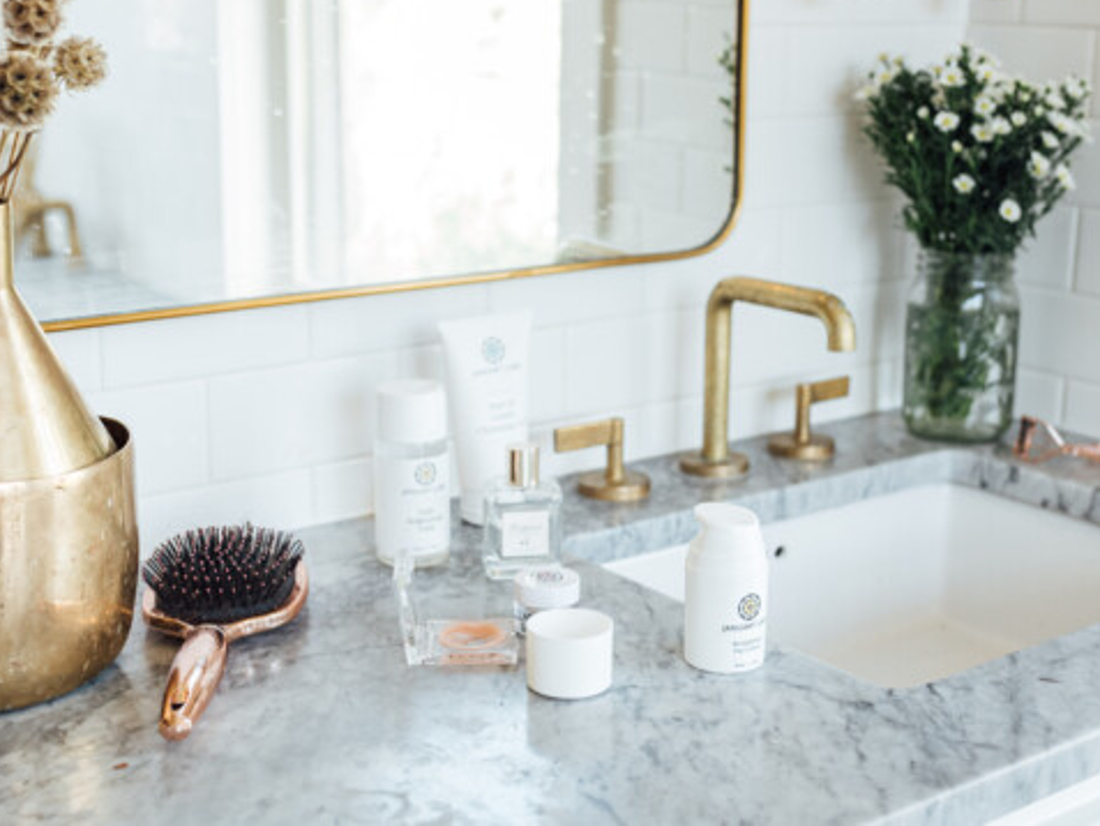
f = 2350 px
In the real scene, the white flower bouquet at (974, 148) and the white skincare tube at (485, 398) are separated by forty-seven centimetres, point to point.
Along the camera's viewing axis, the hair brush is one hundred sixty-two centimetres out.
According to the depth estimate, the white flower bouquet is one hundred ninety-six centimetres from the camera.
